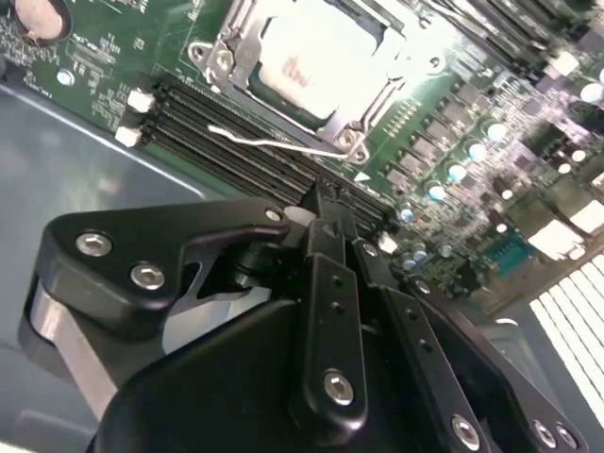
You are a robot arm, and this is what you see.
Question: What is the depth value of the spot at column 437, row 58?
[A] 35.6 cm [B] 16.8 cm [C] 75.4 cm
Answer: B

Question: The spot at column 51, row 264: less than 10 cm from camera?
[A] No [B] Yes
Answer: B

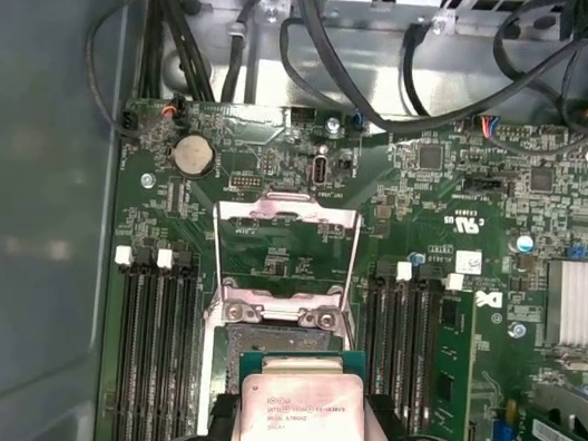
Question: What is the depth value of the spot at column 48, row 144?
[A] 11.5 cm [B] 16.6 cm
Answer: B

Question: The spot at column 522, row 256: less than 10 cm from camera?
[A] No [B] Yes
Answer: A

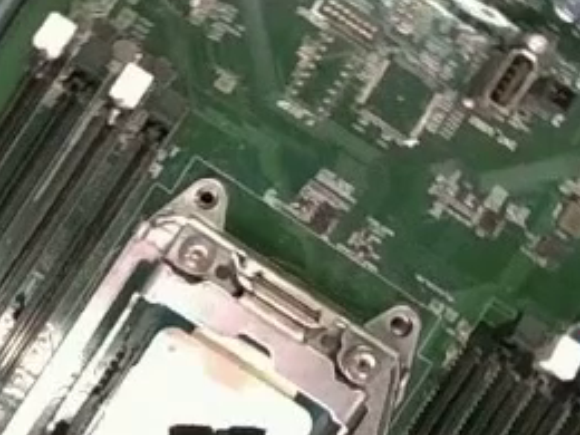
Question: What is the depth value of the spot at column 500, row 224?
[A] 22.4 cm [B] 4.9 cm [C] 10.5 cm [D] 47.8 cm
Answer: A

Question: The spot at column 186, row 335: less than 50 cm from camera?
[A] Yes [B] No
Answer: A

